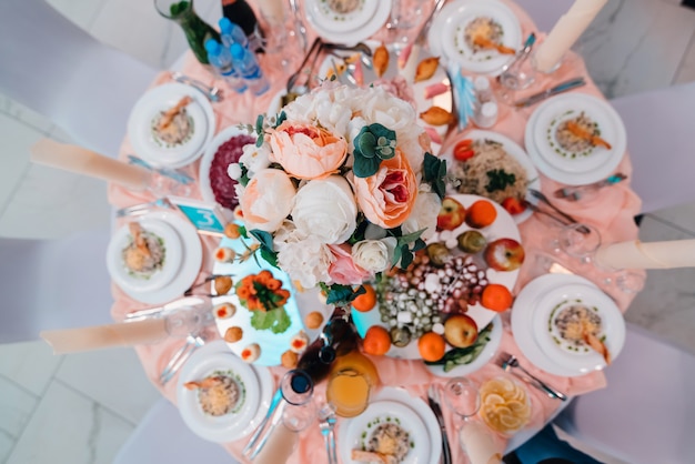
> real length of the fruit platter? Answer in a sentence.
The true length of the fruit platter, not its pixel size, is 1.4 ft.
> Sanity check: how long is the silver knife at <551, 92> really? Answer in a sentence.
The estimated length of the silver knife at <551, 92> is 0.6 ft.
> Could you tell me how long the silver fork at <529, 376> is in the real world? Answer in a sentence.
The estimated length of the silver fork at <529, 376> is 0.6 ft.
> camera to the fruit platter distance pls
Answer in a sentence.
The image puts the fruit platter at a depth of 4.8 ft.
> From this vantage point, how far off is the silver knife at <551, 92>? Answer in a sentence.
The camera is separated from the silver knife at <551, 92> by 5.4 ft.
